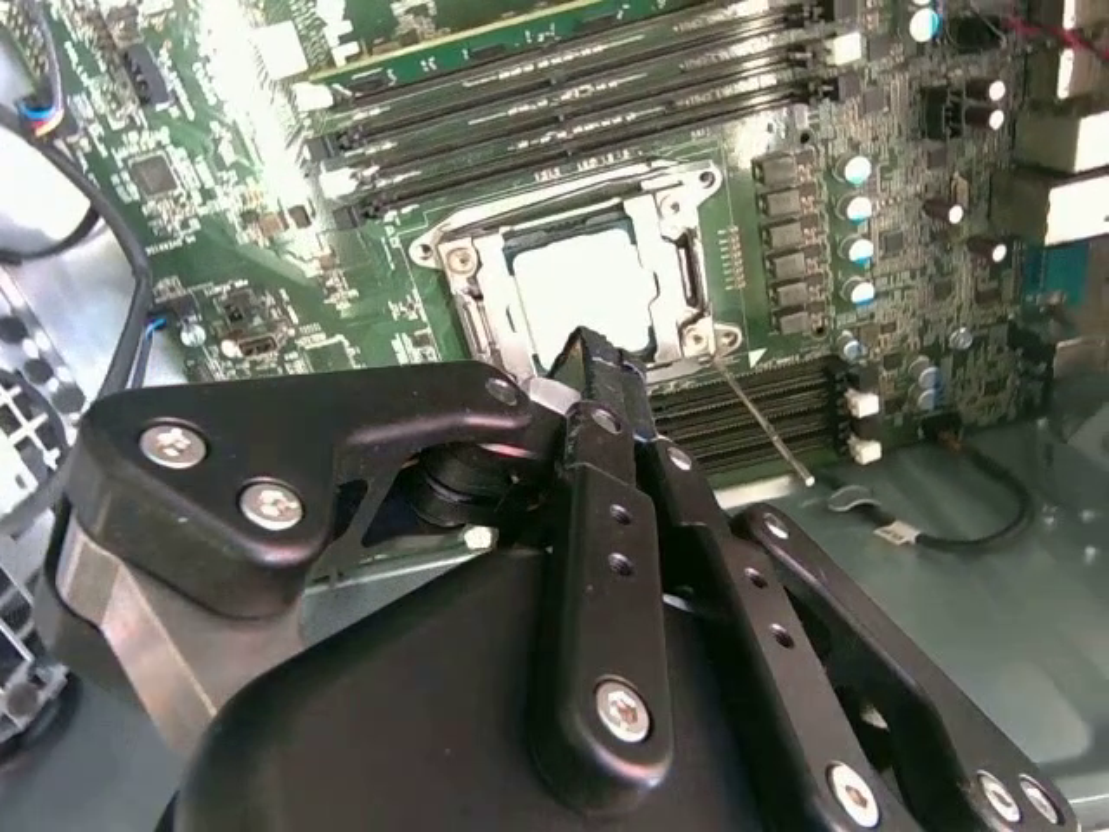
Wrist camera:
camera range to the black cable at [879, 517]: 0.242 metres.
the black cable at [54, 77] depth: 0.188 metres.
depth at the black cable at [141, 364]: 0.208 metres.
